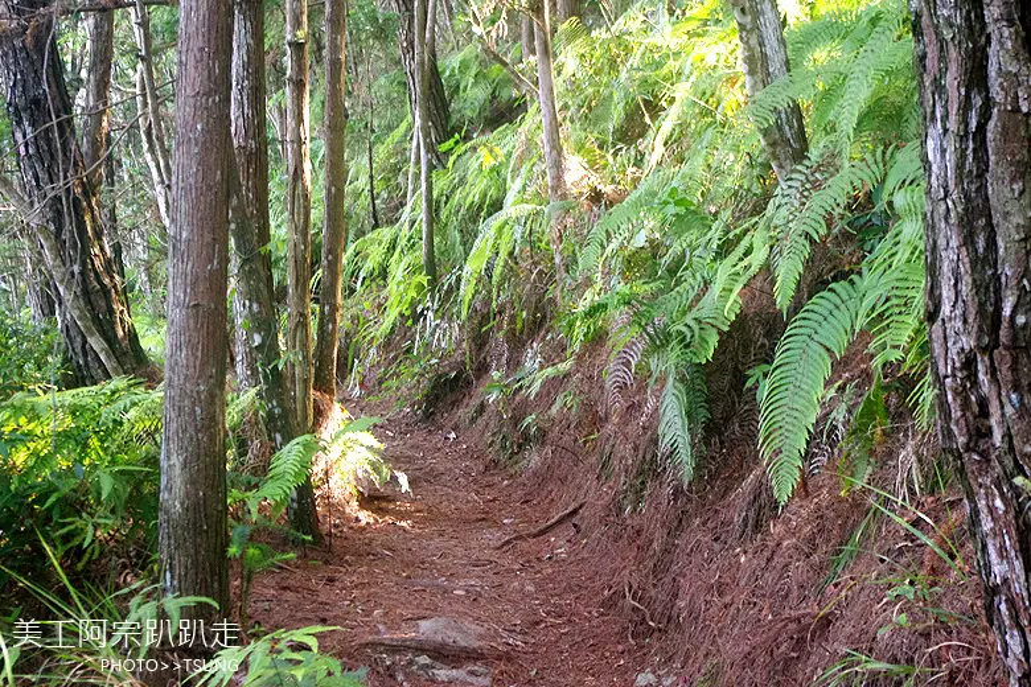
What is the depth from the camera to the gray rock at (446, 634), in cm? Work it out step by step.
Edge pixels: (417, 623), (482, 638)
Real size across the view ≈ 33.3 cm
Size in the image = √((482 − 417)² + (638 − 623)²) = 67 px
Focal length ≈ 820 px
Distance = focal length × real size ÷ size in the image = 820 × 33.3 ÷ 67 = 407.6 cm
